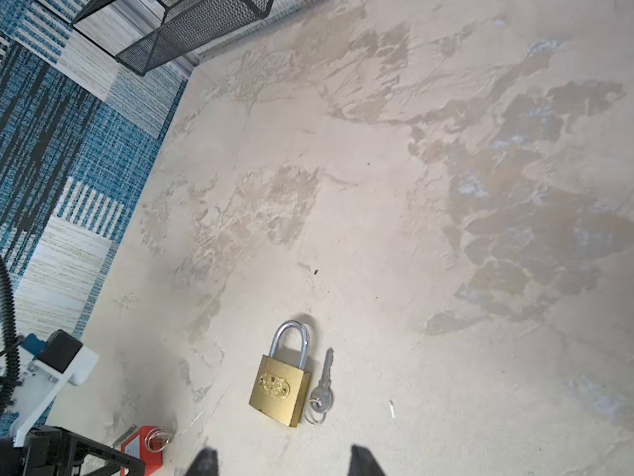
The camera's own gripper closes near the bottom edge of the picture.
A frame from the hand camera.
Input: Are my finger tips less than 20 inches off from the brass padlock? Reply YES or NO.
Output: YES
